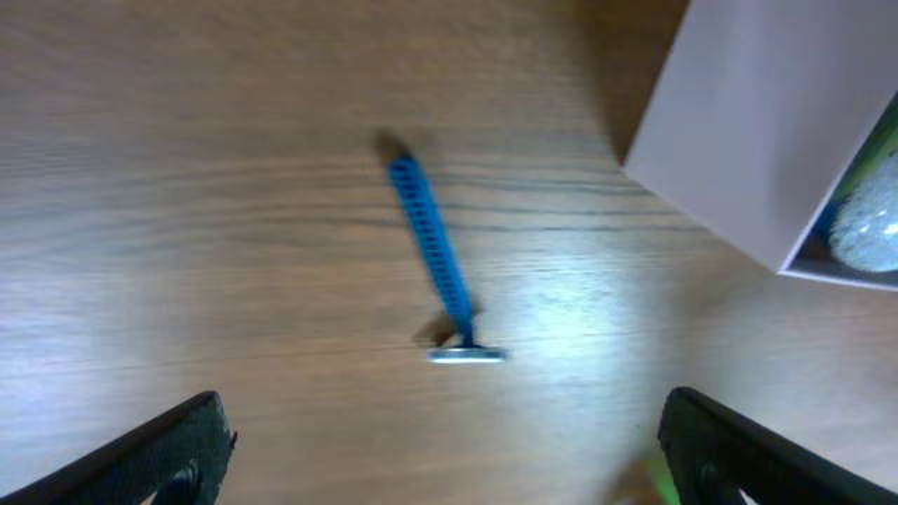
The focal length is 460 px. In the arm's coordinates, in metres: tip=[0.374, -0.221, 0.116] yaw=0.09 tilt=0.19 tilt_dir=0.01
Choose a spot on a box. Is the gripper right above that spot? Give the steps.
Box: pixel (778, 83)
Where the gripper would land: (400, 208)
Gap right in the picture ≈ 0.118 m
Gap up in the picture ≈ 0.058 m
Picture right, in the arm's axes = (cos(yaw), sin(yaw)) = (cos(0.09), sin(0.09)) = (0.996, 0.090)
Picture up, in the arm's axes = (-sin(yaw), cos(yaw)) = (-0.090, 0.996)
Move = gap right × picture right + gap up × picture up = 0.118 × (0.996, 0.090) + 0.058 × (-0.090, 0.996) = (0.112, 0.068) m
Goal = tip + move = (0.374, -0.221) + (0.112, 0.068) = (0.486, -0.153) m
Distance to move = √(0.112² + 0.068²) = 0.131 m
Lined up (within 0.02 m)? 0.131 ≥ 0.02, so no
